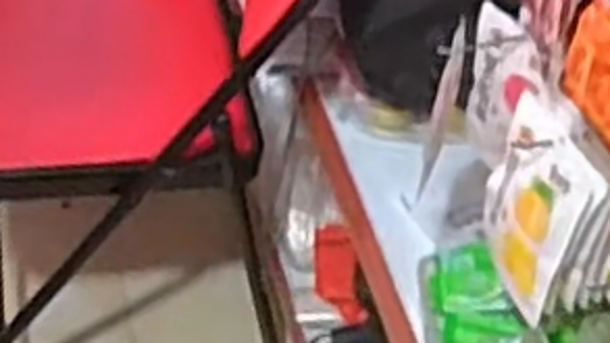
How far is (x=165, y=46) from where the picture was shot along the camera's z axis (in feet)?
5.180

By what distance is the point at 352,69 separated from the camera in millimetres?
1467

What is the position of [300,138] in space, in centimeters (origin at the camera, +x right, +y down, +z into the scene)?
(-0.5, -4.2, 157.3)

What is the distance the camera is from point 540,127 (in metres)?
1.035

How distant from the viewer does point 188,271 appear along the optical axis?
173.9 cm

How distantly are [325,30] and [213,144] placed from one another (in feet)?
0.745

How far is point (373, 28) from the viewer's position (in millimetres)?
1401

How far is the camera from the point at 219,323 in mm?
1696

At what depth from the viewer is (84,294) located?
171.6 cm

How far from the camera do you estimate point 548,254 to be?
102.6 cm

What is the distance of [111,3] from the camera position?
1599mm

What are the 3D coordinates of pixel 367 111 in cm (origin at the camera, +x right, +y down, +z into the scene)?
(7.3, -7.1, 146.0)

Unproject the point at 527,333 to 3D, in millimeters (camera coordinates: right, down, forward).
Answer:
(200, 145, 1137)
